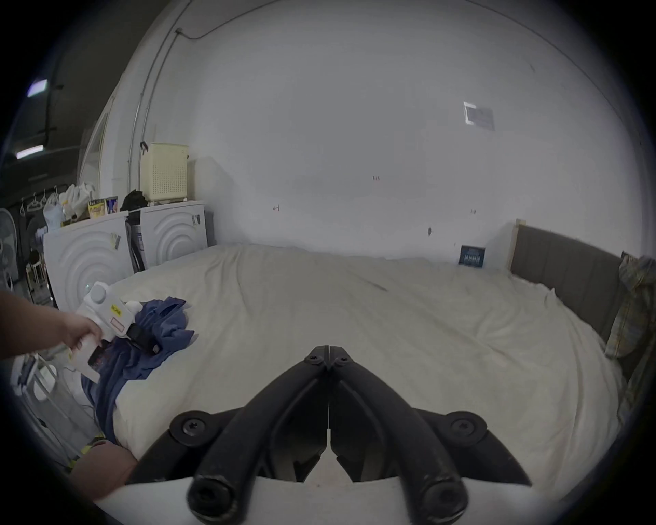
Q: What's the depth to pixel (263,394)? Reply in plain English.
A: 2.5 inches or so.
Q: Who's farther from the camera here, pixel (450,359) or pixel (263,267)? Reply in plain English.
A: Pixel (263,267) is more distant.
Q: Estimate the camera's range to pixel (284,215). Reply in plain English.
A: Looks like 48.8 inches.
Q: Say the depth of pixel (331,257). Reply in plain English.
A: Pixel (331,257) sits about 40.2 inches away.
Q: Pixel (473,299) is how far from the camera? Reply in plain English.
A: Roughly 21.6 inches from the viewpoint.
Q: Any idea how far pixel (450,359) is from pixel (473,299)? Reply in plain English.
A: Roughly 13.4 inches.
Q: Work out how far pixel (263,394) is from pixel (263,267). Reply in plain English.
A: Close to 32.3 inches.
